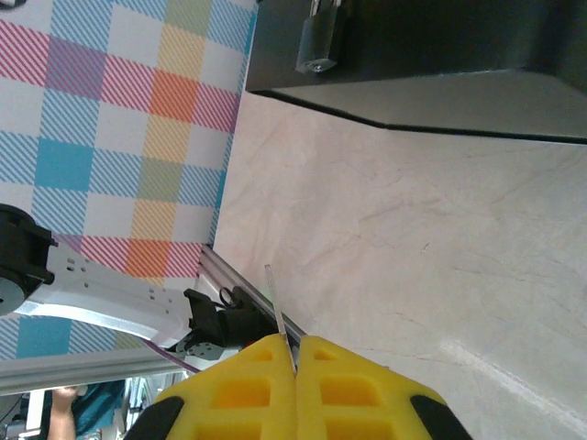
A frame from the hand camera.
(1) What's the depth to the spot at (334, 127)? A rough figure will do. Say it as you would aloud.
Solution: nineteen inches
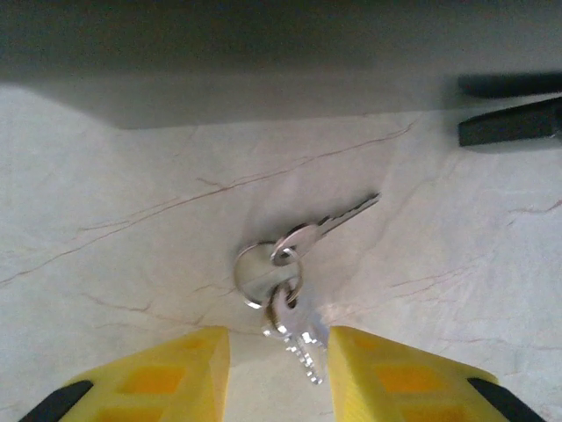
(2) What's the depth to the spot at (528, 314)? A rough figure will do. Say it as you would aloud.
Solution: five inches
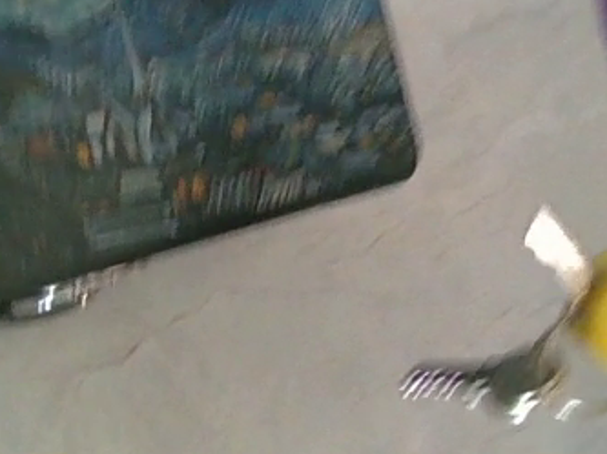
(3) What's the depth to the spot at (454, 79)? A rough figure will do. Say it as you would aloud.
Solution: sixteen inches
